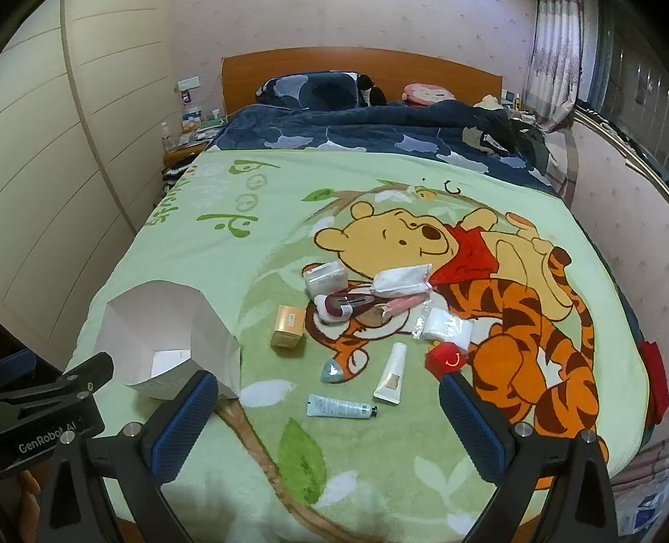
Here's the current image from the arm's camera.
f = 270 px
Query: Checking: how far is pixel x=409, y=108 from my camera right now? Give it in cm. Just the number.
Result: 118.6
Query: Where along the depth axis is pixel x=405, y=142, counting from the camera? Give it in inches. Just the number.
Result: 42.5
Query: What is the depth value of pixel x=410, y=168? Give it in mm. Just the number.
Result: 887
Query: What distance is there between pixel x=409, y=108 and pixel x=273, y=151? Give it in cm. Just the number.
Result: 75.3
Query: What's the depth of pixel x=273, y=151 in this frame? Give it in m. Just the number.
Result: 0.997
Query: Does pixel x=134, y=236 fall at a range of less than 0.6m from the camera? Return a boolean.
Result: false
